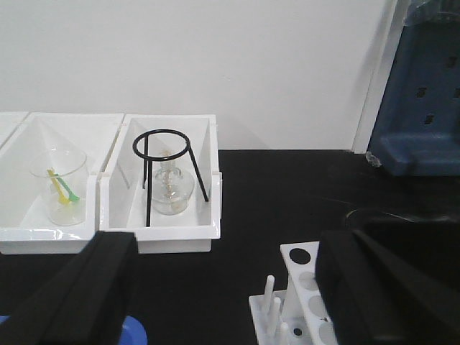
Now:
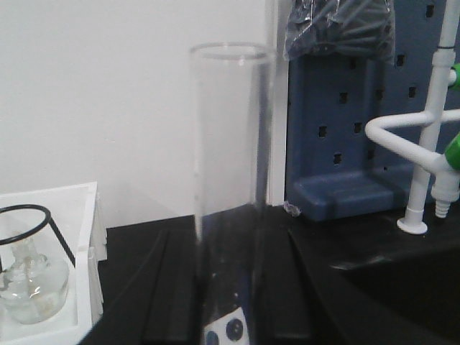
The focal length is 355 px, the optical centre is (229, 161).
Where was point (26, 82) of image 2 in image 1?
[167, 22]
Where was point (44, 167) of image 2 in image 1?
[171, 94]
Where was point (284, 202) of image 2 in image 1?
[366, 152]
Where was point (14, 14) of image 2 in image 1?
out of view
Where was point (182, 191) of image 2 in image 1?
[277, 129]
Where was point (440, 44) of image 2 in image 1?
out of view
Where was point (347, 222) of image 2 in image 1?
[423, 180]
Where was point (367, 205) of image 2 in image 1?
[447, 169]
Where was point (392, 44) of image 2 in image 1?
out of view
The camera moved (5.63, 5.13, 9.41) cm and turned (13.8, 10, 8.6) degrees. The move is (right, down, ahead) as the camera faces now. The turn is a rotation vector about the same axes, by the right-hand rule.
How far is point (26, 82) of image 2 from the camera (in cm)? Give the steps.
Same point in image 1: (167, 22)
Lens distortion: small
Without the rotation = (167, 22) rotated by (-13.8, -10, -8.6) degrees = (92, 124)
Shift in x = 92 − 26 = 66 px
Pixels from centre = 92 − 229 = -137 px
Depth = (focal length × move right − pixels from centre × move ahead) ÷ shift = (355 × 5.63 − (-137) × 9.41) ÷ 66 = (1998.65 − (-1289.17)) ÷ 66 = 3287.82 ÷ 66 = 49.8 cm
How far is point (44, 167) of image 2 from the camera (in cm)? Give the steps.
Same point in image 1: (171, 94)
Lens distortion: small
Without the rotation = (171, 94) rotated by (-13.8, -10, -8.6) degrees = (103, 194)
Shift in x = 103 − 44 = 59 px
Pixels from centre = 103 − 229 = -126 px
Depth = (focal length × move right − pixels from centre × move ahead) ÷ shift = (355 × 5.63 − (-126) × 9.41) ÷ 59 = (1998.65 − (-1185.66)) ÷ 59 = 3184.31 ÷ 59 = 54.0 cm
